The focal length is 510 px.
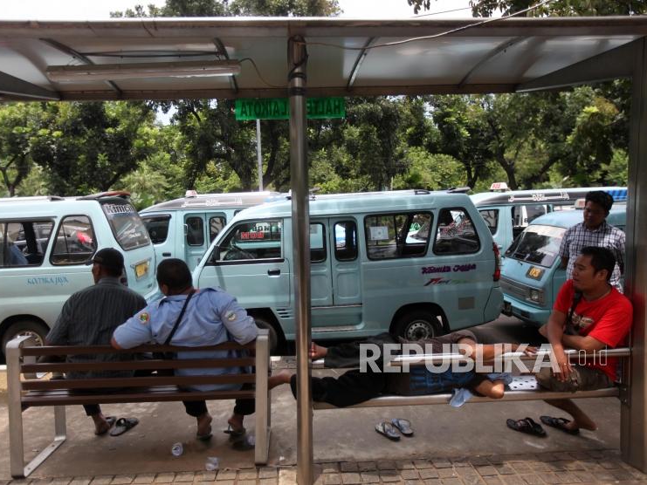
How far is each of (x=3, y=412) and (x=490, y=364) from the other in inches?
160

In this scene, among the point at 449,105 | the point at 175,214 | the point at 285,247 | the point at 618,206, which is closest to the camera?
the point at 285,247

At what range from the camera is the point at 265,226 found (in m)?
6.38

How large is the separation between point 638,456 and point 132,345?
336cm

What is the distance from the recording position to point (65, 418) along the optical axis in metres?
3.84

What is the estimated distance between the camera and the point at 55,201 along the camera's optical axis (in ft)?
20.6

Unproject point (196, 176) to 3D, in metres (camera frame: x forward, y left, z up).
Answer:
(17.72, 4.42, 2.30)

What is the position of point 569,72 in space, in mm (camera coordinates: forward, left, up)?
(3939, -1874, 1294)

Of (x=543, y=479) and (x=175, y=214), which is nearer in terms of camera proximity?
(x=543, y=479)

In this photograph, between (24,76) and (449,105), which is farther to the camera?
(449,105)

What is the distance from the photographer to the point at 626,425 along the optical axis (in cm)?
343

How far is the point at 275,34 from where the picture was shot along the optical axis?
2.82m

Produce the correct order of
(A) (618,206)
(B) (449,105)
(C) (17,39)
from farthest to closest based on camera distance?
(B) (449,105)
(A) (618,206)
(C) (17,39)

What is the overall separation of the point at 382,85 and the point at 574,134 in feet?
13.0

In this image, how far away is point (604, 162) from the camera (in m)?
6.13

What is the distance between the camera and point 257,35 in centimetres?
281

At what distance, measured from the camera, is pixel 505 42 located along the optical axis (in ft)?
10.7

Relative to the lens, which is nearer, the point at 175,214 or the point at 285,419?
the point at 285,419

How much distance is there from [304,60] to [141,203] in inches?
745

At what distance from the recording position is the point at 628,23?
2.96m

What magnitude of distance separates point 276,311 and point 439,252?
2115 mm

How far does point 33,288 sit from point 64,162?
11.5 metres

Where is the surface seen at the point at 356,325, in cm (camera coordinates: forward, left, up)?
(620, -40, -101)
